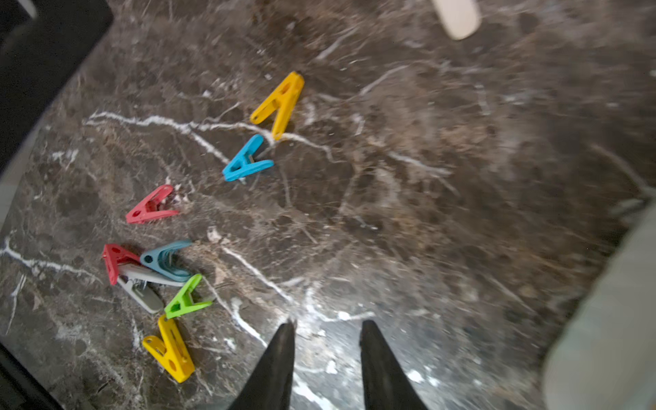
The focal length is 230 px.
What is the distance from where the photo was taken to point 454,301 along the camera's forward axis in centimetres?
16.8

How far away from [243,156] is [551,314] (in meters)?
0.258

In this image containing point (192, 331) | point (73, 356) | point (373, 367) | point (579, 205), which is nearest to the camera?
point (373, 367)

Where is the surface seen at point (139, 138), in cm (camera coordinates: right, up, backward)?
(-20.7, 6.7, -25.4)

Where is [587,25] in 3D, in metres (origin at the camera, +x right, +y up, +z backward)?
(0.187, 0.119, -0.164)

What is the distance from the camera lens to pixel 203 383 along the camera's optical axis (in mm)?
211

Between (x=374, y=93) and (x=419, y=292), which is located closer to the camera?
(x=419, y=292)

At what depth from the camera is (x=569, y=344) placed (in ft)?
0.491

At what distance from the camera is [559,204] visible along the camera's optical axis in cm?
15.8

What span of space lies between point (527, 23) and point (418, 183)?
0.138 meters

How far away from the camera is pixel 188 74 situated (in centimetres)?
24.5

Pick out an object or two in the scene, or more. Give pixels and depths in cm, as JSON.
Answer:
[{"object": "tabletop", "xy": [425, 213], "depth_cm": 17.8}]

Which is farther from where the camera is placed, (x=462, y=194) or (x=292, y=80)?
(x=292, y=80)

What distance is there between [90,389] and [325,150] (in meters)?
0.337

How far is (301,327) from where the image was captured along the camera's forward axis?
0.193 meters

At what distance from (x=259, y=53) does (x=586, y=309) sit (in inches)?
12.46

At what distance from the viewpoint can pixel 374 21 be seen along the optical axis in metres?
0.202

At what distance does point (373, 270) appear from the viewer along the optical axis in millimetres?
183
